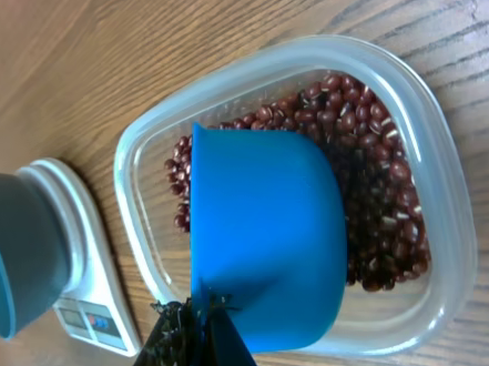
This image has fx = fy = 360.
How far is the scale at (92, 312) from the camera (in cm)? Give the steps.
Actual size ≈ 21.7 cm
Opposite edges: (44, 159), (104, 347)
Size in the image = √((104 - 44)² + (347 - 159)²) = 197 px
Depth = focal length × actual size / size in the image = 360 × 21.7 / 197 = 39.7 cm
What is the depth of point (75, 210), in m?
0.35
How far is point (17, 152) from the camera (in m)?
0.47
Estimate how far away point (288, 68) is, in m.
0.12
